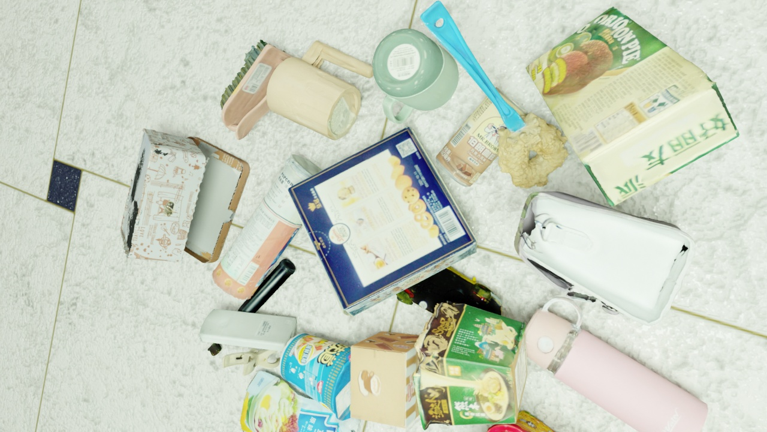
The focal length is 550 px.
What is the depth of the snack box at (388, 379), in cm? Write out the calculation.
Opposite edges: (383, 331), (383, 424)
Real span across the view ≈ 12.0 cm
Span in pixels = 424 - 331 = 93 px
Distance from the camera = focal length * real span / span in pixels = 550 * 12.0 / 93 = 71.0 cm
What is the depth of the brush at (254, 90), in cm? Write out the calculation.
Opposite edges: (278, 49), (229, 129)
Real span across the view ≈ 13.9 cm
Span in pixels = sqrt((278 - 229)^2 + (129 - 49)^2) = 94 px
Distance from the camera = focal length * real span / span in pixels = 550 * 13.9 / 94 = 81.3 cm
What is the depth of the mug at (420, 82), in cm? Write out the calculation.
Opposite edges: (400, 29), (399, 123)
Real span across the view ≈ 11.8 cm
Span in pixels = sqrt((400 - 399)^2 + (123 - 29)^2) = 94 px
Distance from the camera = focal length * real span / span in pixels = 550 * 11.8 / 94 = 69.0 cm
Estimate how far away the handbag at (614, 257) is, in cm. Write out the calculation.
Opposite edges: (517, 231), (682, 279)
Real span across the view ≈ 17.4 cm
Span in pixels = sqrt((682 - 517)^2 + (279 - 231)^2) = 172 px
Distance from the camera = focal length * real span / span in pixels = 550 * 17.4 / 172 = 55.6 cm
